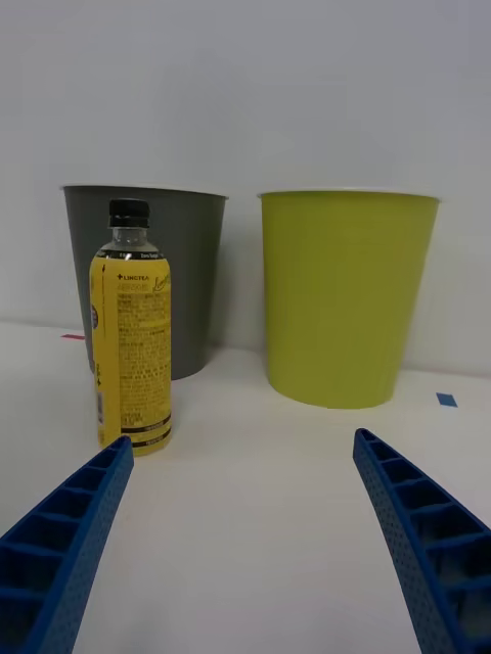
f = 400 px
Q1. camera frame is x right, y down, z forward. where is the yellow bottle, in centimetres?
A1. [-8.4, -2.8, 29.5]

